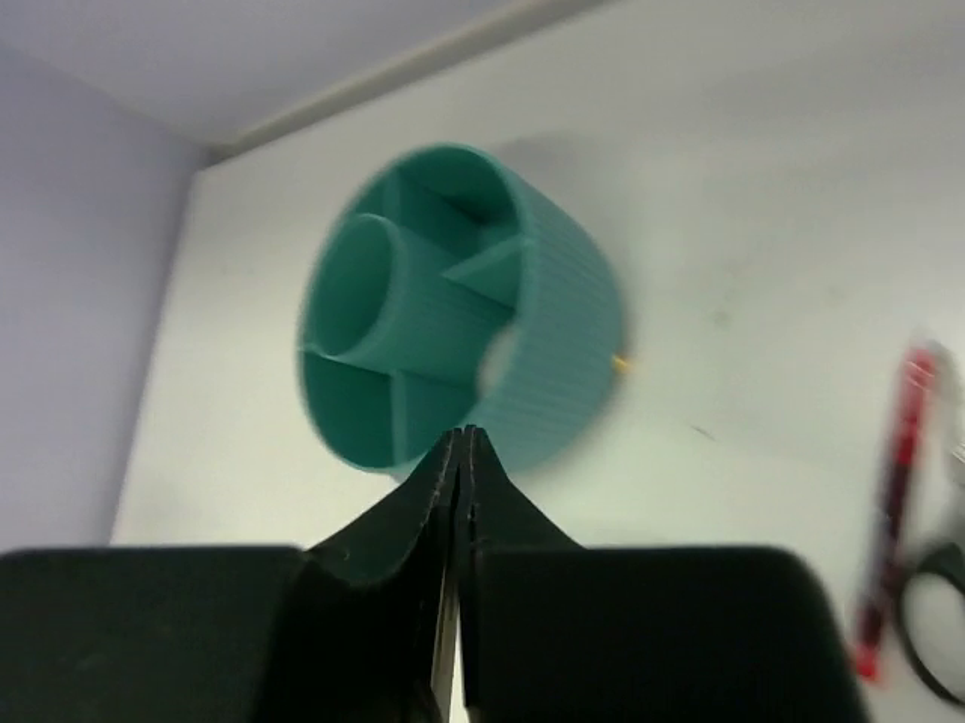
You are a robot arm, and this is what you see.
Q: What is the projected distance from the fingertips to the red pen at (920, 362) along the approach direction?
A. 8 centimetres
B. 5 centimetres
C. 13 centimetres
D. 20 centimetres
A: B
Q: how much to nudge the hand left or right for the red pen
A. right 16 centimetres
B. left 16 centimetres
A: A
